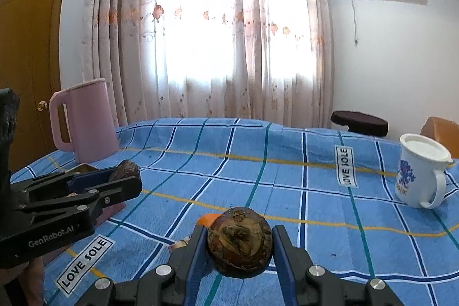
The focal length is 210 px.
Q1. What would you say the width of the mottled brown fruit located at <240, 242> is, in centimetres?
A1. 3.5

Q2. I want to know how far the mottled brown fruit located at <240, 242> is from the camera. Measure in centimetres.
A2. 10.4

